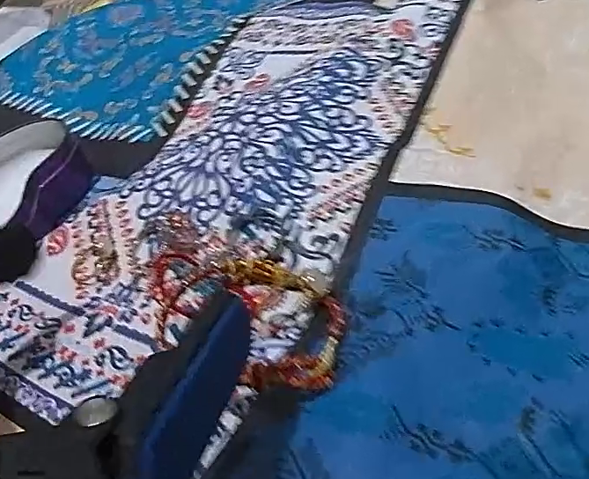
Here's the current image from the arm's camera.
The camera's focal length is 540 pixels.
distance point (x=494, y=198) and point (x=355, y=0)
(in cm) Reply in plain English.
It comes to 23.0 centimetres.
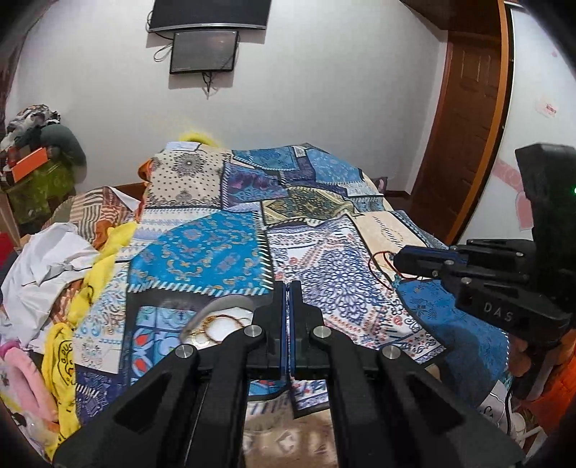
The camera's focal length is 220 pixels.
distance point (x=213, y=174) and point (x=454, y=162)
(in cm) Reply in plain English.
It comes to 198.4 centimetres.
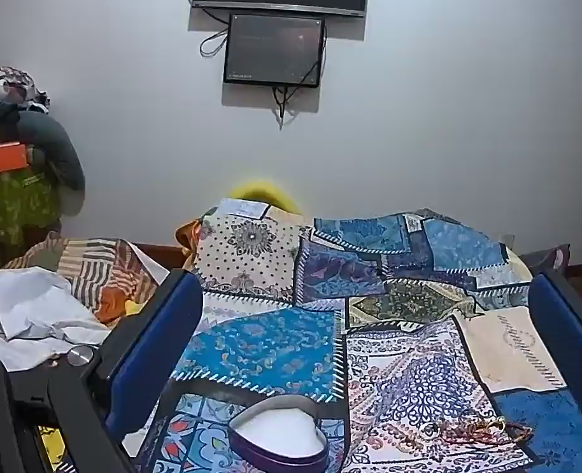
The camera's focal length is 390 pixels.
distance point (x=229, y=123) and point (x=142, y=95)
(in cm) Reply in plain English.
It comes to 43.2 centimetres.
